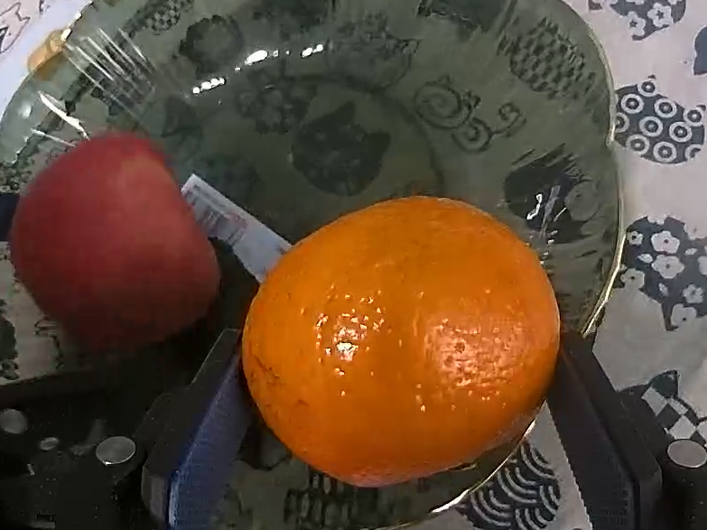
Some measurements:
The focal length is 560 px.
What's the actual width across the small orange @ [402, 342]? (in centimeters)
Around 5.8cm.

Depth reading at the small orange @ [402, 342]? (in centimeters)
Around 8.7cm.

